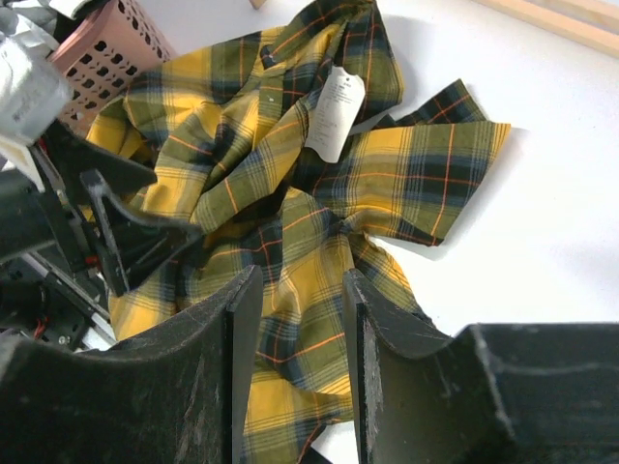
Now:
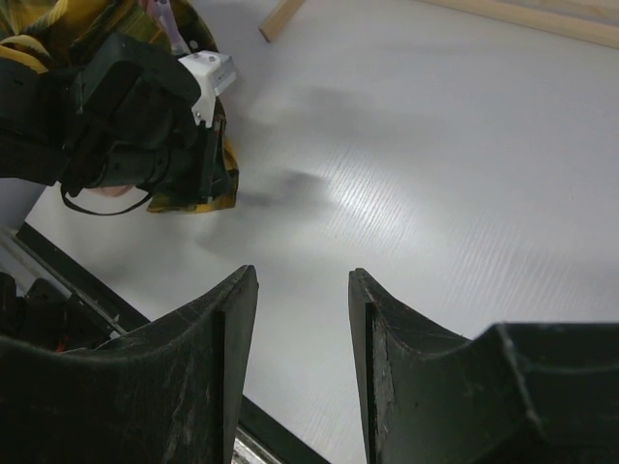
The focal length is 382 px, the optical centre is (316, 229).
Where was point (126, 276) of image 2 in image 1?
hidden
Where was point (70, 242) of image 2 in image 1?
hidden
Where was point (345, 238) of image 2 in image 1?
hidden
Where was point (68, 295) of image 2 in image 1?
[44, 273]
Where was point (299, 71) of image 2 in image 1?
hidden
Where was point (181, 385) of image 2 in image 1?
on the gripper
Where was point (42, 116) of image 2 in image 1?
moved
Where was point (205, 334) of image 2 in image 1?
on the gripper
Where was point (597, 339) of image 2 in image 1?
on the gripper
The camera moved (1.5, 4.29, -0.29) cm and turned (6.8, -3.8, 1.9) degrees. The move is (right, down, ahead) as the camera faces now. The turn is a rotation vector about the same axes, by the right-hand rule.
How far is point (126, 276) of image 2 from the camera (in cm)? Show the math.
Same point in image 1: hidden, so can't triangulate
Depth ≈ 52.8 cm
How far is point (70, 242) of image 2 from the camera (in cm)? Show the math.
Same point in image 1: hidden, so can't triangulate
Depth ≈ 60.1 cm
